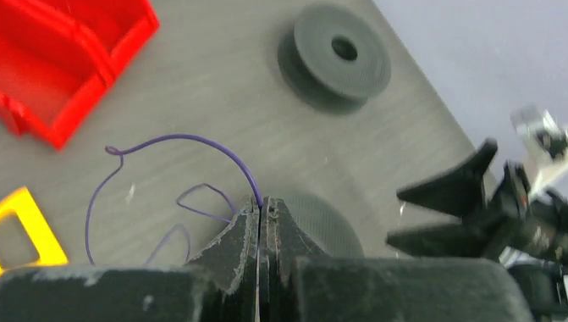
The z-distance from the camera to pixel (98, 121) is 471 mm.
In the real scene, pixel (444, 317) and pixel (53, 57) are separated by 548 mm, point to point.
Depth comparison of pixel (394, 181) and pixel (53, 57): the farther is pixel (394, 181).
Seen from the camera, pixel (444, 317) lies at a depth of 32 mm.
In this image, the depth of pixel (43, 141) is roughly 433 mm.
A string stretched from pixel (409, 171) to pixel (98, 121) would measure 530 mm.
